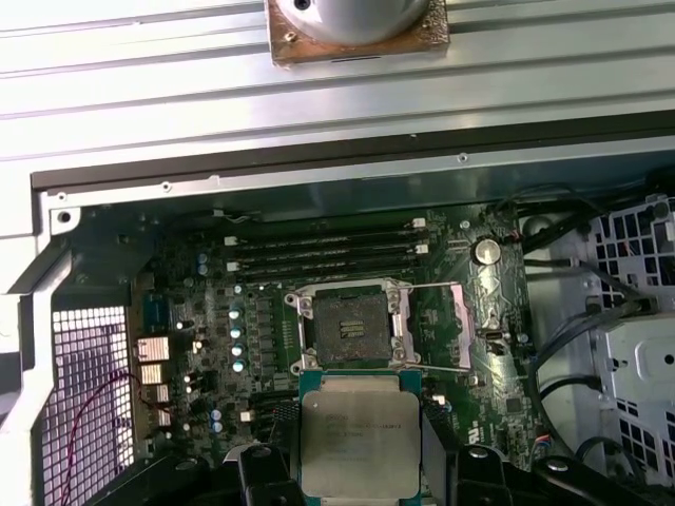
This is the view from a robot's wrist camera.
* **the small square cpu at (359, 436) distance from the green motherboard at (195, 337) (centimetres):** 21.8
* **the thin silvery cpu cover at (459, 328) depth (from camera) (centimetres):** 33.3
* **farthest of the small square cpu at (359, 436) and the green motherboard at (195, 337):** green motherboard
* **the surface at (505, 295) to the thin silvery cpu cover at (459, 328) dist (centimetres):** 4.6
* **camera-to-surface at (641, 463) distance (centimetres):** 30.8
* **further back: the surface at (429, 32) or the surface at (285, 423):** surface at (429, 32)
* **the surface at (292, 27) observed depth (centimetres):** 36.1
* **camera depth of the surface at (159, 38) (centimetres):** 37.0
